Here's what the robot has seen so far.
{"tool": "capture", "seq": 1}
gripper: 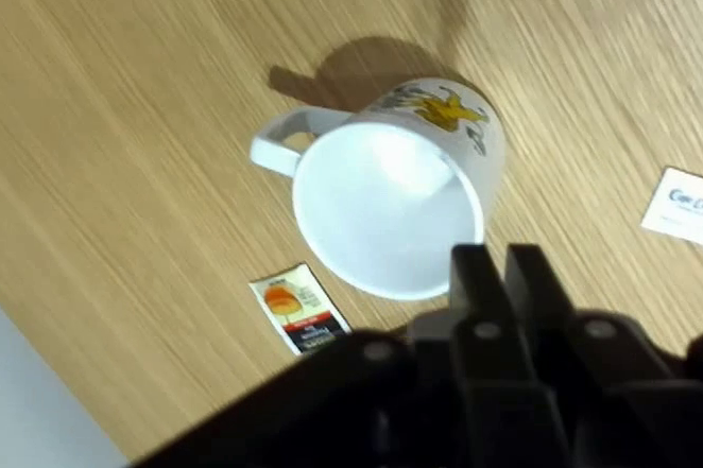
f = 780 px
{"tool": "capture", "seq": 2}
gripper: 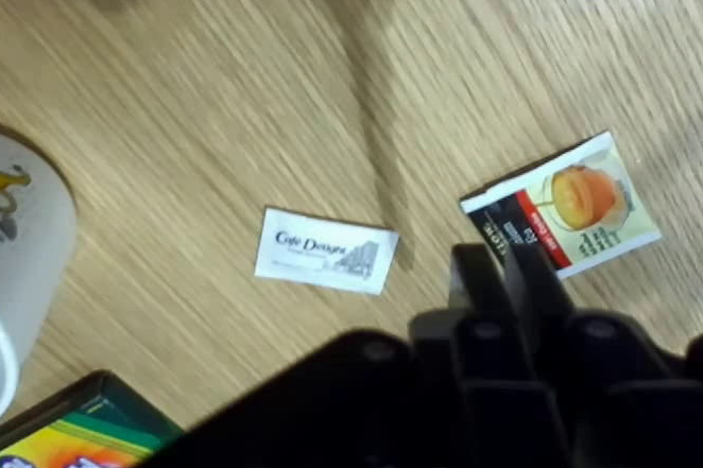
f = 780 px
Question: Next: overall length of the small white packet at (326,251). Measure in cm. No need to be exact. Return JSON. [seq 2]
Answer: {"value_cm": 6}

